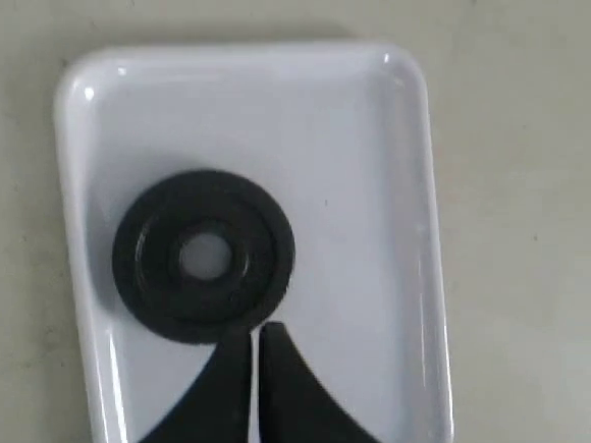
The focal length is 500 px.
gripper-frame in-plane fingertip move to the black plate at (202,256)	3 cm to the left, then 3 cm down
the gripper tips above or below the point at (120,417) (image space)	above
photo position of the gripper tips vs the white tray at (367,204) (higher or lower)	lower
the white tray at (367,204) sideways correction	6 cm to the right
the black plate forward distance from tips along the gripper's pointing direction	13 cm
